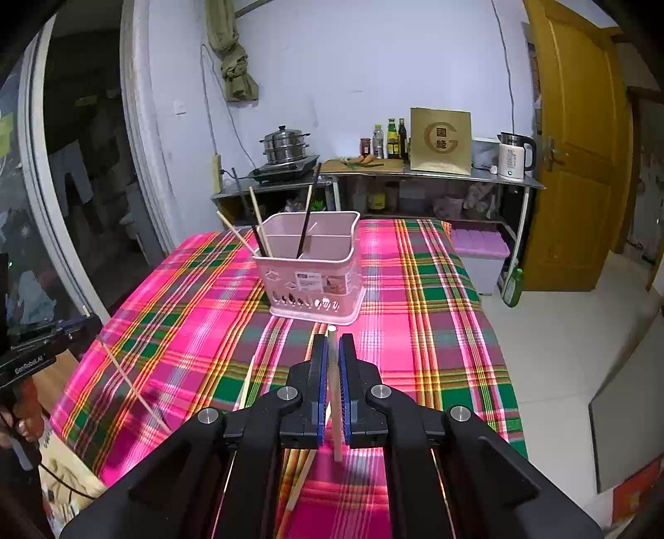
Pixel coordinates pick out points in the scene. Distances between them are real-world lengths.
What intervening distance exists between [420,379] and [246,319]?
0.933 ft

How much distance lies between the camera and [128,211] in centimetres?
220.6

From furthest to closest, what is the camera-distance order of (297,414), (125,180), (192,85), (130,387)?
(125,180) > (192,85) > (130,387) > (297,414)

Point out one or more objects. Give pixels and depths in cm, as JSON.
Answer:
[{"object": "purple bin", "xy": [479, 243], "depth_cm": 125.2}]

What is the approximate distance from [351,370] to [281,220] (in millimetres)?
357

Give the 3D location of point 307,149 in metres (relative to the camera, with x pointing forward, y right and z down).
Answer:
(1.540, -0.150, -0.851)

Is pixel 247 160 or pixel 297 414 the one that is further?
pixel 247 160

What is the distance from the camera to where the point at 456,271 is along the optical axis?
0.440 meters

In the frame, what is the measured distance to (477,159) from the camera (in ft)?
3.724

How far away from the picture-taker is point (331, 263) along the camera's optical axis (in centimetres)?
31.9

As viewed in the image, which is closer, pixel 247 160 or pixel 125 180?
pixel 247 160

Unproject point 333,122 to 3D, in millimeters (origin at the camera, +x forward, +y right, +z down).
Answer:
(1407, 23, -985)

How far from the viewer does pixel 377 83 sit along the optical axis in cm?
119.6

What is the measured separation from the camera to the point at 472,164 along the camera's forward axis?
1.165m

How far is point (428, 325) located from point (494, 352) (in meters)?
0.106

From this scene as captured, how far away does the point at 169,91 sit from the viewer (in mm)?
848

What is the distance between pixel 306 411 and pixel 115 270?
3.466m

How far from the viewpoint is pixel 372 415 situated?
0.067 m
